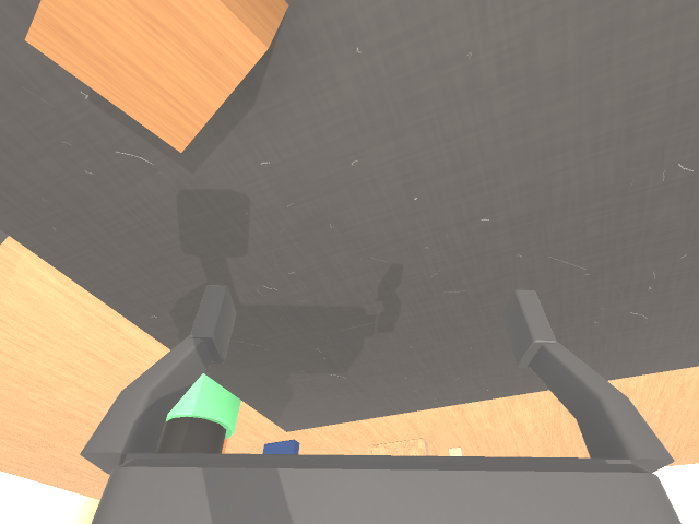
camera-to-cube at <158, 54> distance: 12.9 cm
camera-to-spot at <366, 194> distance: 23.8 cm
camera-to-spot at <292, 407> distance: 46.0 cm
camera-to-spot at <640, 383> distance: 225.7 cm
camera-to-spot at <321, 56> distance: 18.1 cm
